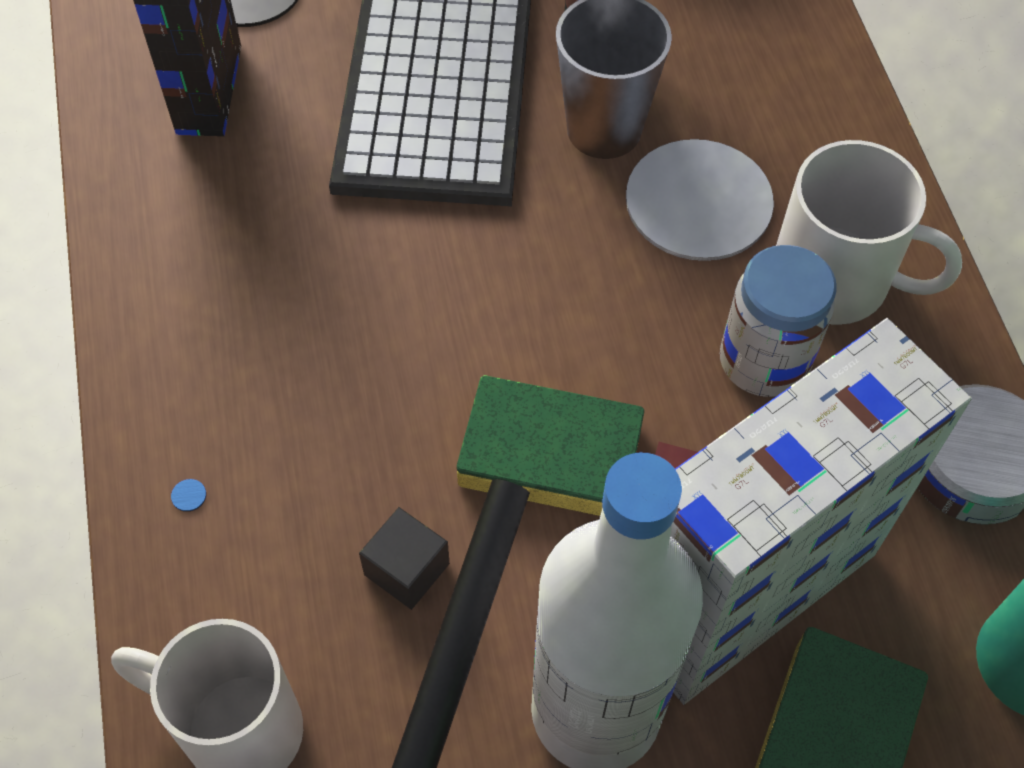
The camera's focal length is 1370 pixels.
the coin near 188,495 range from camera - 859mm.
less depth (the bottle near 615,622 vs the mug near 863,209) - The bottle.
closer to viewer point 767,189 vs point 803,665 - Point 803,665.
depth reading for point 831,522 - 673mm.
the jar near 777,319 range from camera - 818mm.
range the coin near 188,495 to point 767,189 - 456mm.
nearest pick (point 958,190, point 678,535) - Point 678,535.
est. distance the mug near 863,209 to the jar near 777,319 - 164mm.
